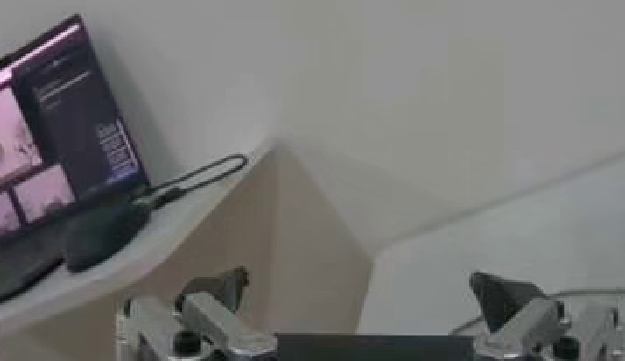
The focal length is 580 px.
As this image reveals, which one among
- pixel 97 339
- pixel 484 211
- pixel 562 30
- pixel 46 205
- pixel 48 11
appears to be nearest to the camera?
pixel 562 30

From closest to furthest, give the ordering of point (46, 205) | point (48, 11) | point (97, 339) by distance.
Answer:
point (48, 11) < point (46, 205) < point (97, 339)

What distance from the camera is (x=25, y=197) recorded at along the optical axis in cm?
87.4

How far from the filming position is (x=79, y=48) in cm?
78.5

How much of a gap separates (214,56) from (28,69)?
0.906 ft

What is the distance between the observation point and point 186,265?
884 mm

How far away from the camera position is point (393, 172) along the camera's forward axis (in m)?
0.749

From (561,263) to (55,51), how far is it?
2.272 ft

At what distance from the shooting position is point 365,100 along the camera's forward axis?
725 mm

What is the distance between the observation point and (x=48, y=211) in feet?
2.848

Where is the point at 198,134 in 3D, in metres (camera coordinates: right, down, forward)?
(-0.157, -0.065, 0.803)

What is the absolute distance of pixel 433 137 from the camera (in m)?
0.717

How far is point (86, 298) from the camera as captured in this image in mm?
500

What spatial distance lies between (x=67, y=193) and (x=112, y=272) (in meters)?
0.407

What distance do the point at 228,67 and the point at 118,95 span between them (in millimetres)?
174

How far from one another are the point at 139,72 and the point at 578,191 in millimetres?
585

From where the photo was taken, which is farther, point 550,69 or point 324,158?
point 324,158

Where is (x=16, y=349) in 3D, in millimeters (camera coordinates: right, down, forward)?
(-505, 286, 1025)

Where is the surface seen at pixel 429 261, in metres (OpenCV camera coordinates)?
(0.139, 0.095, 0.683)

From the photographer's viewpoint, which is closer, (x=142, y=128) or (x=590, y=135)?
(x=590, y=135)

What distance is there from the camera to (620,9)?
610mm

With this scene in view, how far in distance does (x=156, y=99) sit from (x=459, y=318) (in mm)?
496

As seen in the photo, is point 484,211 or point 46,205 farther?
point 46,205
